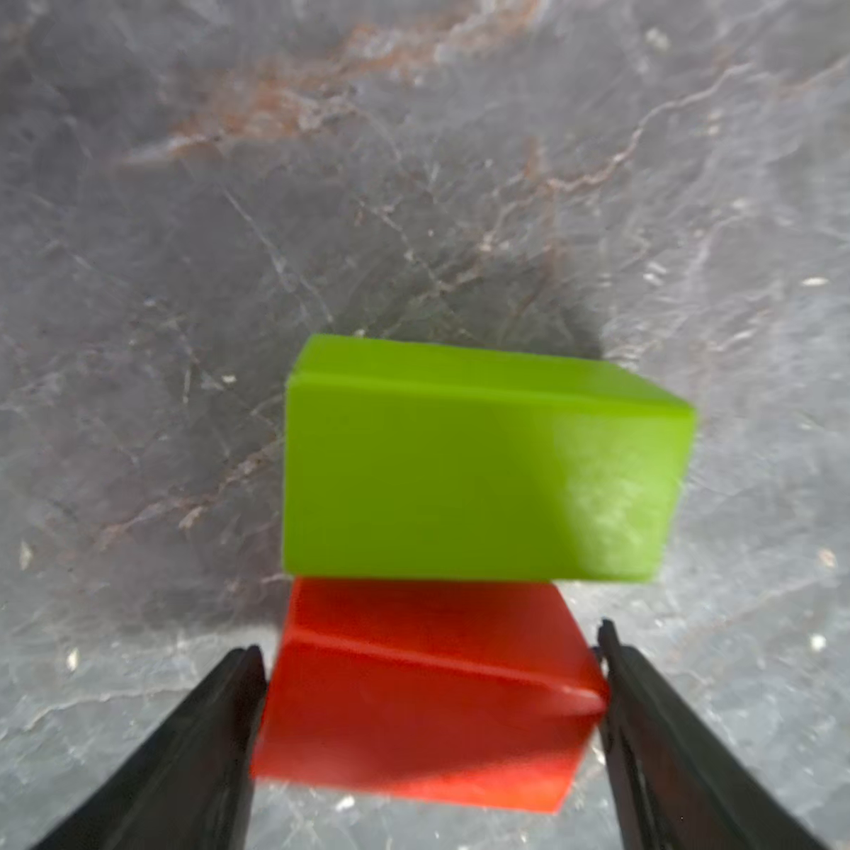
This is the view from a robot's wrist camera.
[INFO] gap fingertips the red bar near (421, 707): 0.019 metres
